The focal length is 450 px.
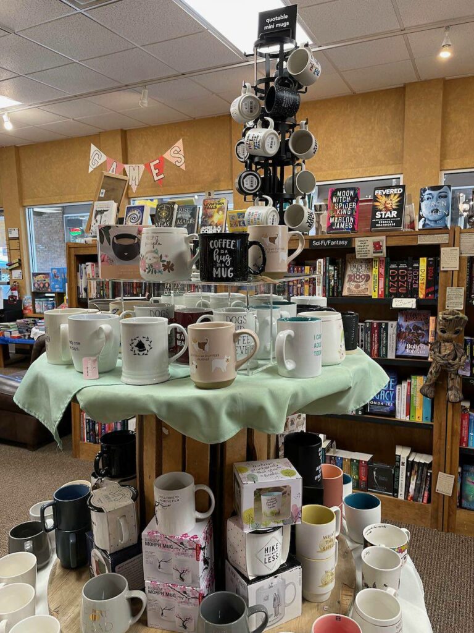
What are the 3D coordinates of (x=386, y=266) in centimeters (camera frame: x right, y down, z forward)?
(88, -30, 267)

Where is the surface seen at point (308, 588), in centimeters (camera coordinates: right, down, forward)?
(19, 70, 117)

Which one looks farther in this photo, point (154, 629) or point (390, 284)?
point (390, 284)

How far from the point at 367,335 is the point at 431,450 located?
0.84 metres

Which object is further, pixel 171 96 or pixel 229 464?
pixel 171 96

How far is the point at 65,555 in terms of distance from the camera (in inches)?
50.9

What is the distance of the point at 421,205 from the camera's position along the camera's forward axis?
263cm

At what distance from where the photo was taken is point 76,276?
3.35 meters

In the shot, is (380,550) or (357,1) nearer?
(380,550)

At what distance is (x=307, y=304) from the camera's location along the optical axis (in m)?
1.40

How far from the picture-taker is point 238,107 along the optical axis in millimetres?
1565

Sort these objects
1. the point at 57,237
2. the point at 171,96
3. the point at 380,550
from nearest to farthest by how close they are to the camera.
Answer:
the point at 380,550, the point at 171,96, the point at 57,237

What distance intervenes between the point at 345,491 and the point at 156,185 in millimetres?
4687

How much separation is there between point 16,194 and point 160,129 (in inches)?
102

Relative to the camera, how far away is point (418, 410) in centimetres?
265

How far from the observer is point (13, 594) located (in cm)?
115

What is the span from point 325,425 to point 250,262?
7.26ft

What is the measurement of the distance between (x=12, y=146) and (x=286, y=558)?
6.88m

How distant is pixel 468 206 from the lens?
108 inches

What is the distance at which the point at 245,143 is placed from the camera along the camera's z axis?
1.47 meters

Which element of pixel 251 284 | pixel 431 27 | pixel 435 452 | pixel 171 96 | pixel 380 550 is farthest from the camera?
pixel 171 96

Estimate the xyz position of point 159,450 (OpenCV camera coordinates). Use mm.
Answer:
(-213, 369, 1242)

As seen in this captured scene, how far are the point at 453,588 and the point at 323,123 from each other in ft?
13.0
